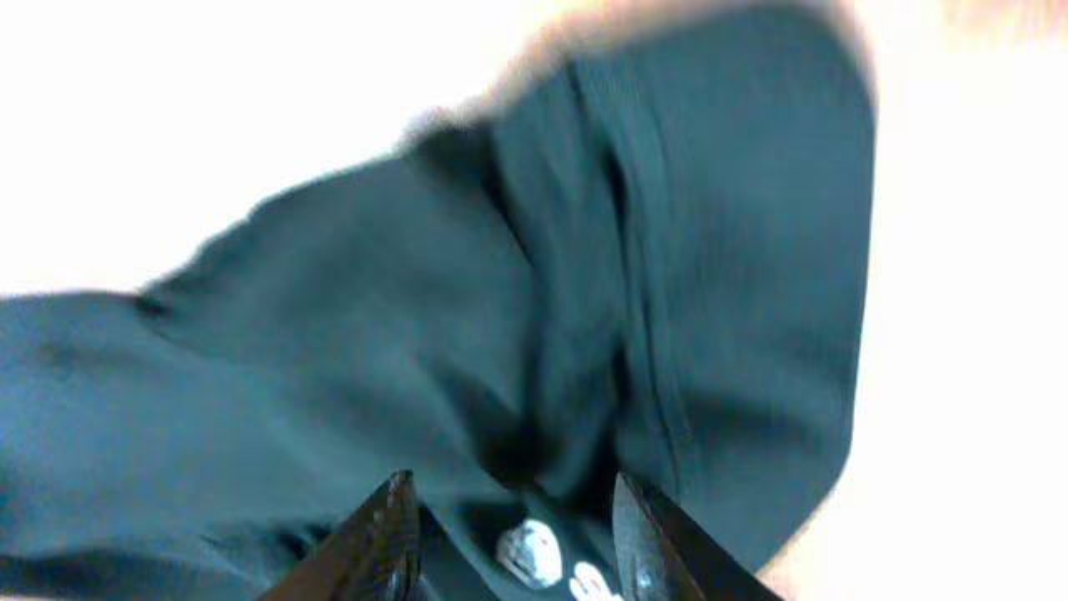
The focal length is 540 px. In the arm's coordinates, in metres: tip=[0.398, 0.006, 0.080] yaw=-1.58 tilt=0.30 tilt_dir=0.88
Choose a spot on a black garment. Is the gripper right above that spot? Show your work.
Black garment: at (546, 303)
Spot straight below the gripper: (590, 345)
Error right in the image ≈ -0.015 m
Error up in the image ≈ 0.013 m
Image right, in the arm's axes = (cos(yaw), sin(yaw)) = (cos(-1.58), sin(-1.58)) = (-0.009, -1.000)
Image up, in the arm's axes = (-sin(yaw), cos(yaw)) = (1.000, -0.009)
Move = error right · image right + error up · image up = -0.015 · (-0.009, -1.000) + 0.013 · (1.000, -0.009) = (0.013, 0.015) m
Goal = tip + move = (0.398, 0.006) + (0.013, 0.015) = (0.411, 0.021) m
Distance to move = √(0.013² + 0.015²) = 0.01985 m
Lined up (within 0.02 m)? 0.01985 < 0.02, so yes
